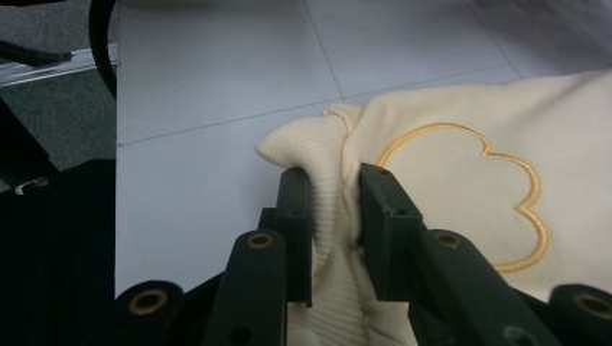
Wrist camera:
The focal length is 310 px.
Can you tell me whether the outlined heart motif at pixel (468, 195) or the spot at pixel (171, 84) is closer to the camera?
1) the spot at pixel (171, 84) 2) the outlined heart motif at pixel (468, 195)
2)
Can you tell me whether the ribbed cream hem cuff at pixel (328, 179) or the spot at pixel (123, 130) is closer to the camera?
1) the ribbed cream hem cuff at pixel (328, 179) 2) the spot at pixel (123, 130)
1)
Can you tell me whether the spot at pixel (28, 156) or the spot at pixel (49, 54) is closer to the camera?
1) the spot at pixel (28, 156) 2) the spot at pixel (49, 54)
1)
